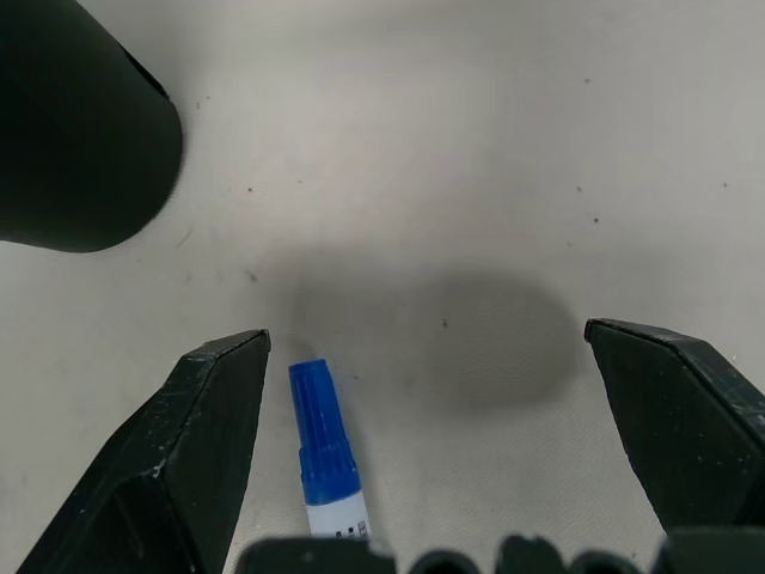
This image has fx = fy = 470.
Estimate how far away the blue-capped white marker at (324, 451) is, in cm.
10.6
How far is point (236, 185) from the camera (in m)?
0.14
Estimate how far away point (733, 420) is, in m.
0.06
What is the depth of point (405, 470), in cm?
11.1
